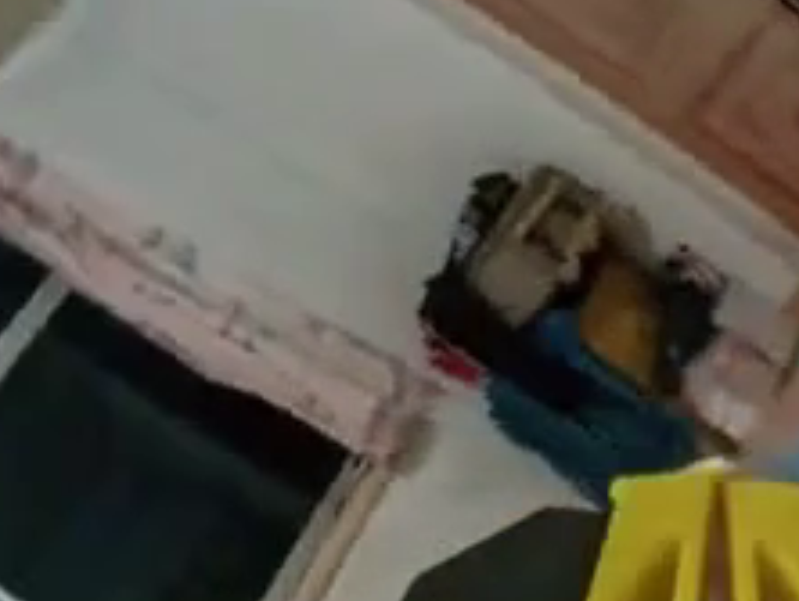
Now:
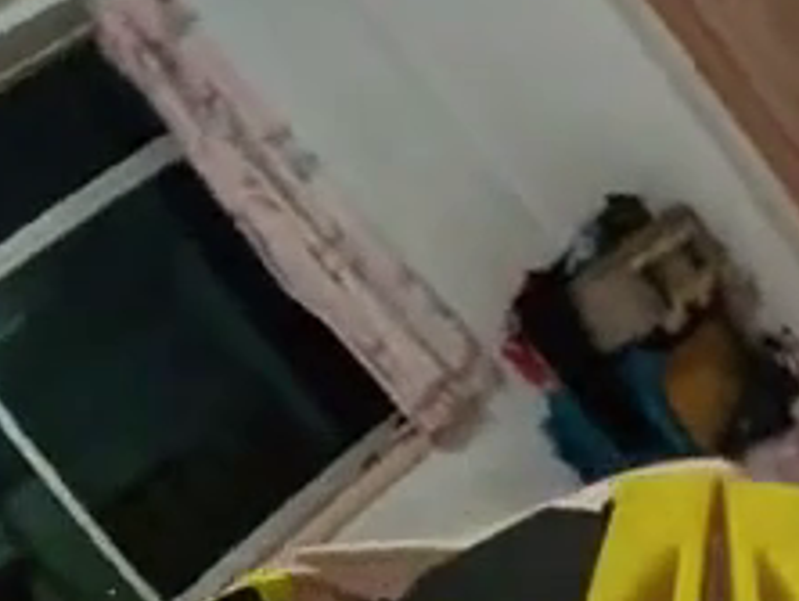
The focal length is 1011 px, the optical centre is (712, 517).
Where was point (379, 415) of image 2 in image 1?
[335, 464]
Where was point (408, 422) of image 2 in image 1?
[362, 459]
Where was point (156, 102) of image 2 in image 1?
[29, 247]
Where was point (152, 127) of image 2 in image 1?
[35, 272]
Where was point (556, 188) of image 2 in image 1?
[423, 192]
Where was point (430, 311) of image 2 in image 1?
[346, 349]
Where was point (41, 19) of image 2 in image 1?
out of view
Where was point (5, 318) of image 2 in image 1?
out of view
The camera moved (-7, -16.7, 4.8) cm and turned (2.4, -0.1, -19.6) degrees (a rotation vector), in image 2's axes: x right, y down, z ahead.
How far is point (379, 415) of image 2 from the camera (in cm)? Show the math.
In image 1: (335, 464)
Lens distortion: too large to triangulate
Estimated depth: about 435.0 cm
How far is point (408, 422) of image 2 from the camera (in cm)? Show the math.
In image 1: (362, 459)
Lens distortion: too large to triangulate
Estimated depth: about 433.8 cm
